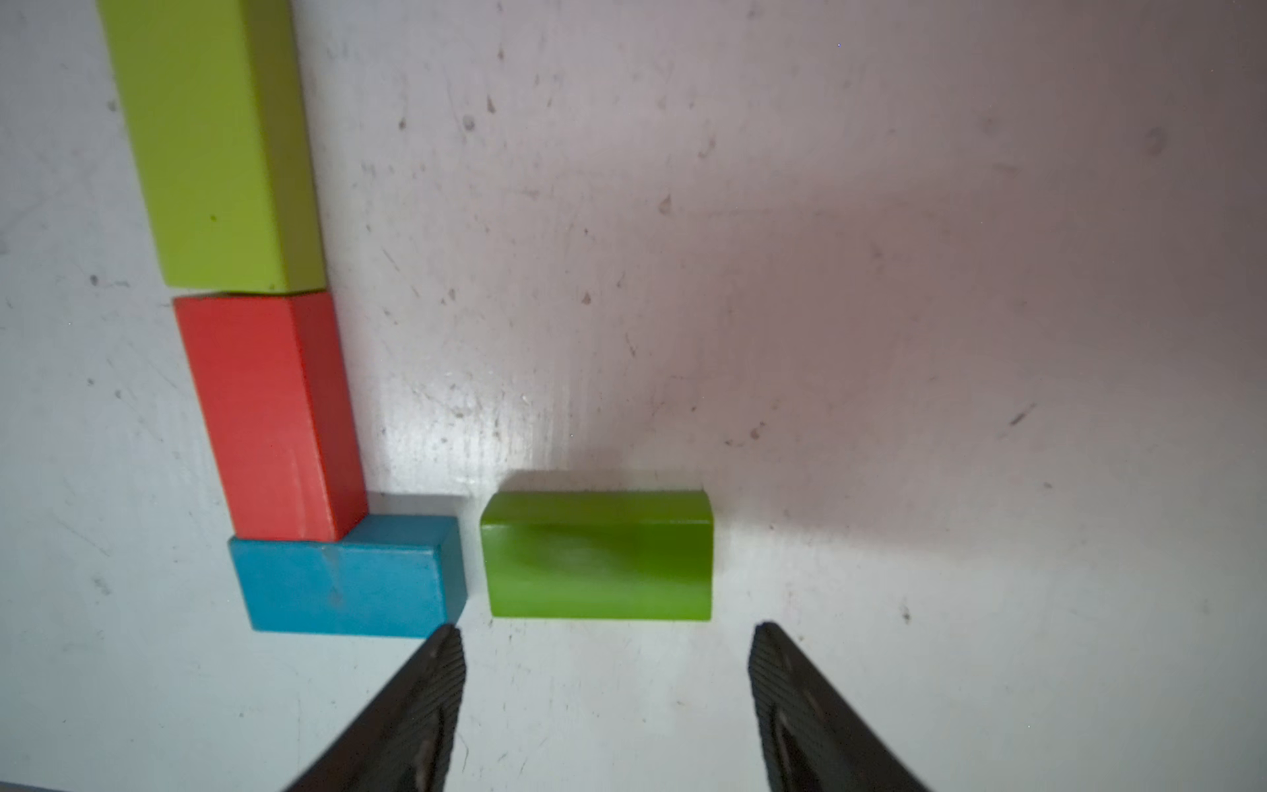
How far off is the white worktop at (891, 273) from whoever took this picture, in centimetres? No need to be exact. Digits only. 10
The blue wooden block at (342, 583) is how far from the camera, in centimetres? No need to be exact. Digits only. 12
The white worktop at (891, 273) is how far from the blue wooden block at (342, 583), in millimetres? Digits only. 162
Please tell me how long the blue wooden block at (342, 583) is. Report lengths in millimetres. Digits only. 62
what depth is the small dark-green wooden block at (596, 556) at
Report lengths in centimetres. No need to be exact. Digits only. 11
